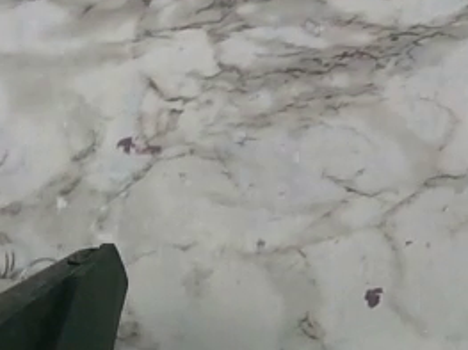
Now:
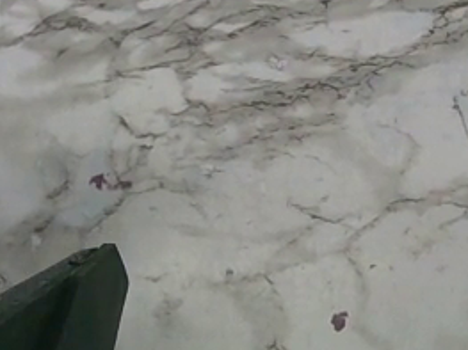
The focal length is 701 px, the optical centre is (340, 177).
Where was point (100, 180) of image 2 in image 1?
[128, 143]
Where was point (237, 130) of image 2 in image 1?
[271, 97]
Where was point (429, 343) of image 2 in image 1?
[465, 323]
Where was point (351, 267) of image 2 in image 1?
[387, 243]
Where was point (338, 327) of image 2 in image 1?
[372, 303]
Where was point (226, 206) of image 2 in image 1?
[259, 176]
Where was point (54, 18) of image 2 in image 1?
out of view
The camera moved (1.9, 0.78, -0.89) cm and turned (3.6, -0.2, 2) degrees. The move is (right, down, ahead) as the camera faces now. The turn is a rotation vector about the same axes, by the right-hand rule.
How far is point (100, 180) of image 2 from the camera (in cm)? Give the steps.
In image 1: (128, 143)
Lens distortion: small
Corrected for the turn = (128, 143) rotated by (-3.6, 0.2, -2) degrees = (131, 194)
Shift in x = 131 - 100 = 31 px
Pixels from centre = 131 - 340 = -209 px
Depth = (focal length * move right - pixels from centre * move ahead) / shift = (701 * 1.9 - (-209) * (-0.89)) / 31 = (1331.9 - 186.01) / 31 = 1145.89 / 31 = 37.0 cm
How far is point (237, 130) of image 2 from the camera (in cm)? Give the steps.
In image 1: (271, 97)
Lens distortion: small
Corrected for the turn = (271, 97) rotated by (-3.6, 0.2, -2) degrees = (272, 144)
Shift in x = 272 - 237 = 35 px
Pixels from centre = 272 - 340 = -68 px
Depth = (focal length * move right - pixels from centre * move ahead) / shift = (701 * 1.9 - (-68) * (-0.89)) / 35 = (1331.9 - 60.52) / 35 = 1271.38 / 35 = 36.3 cm
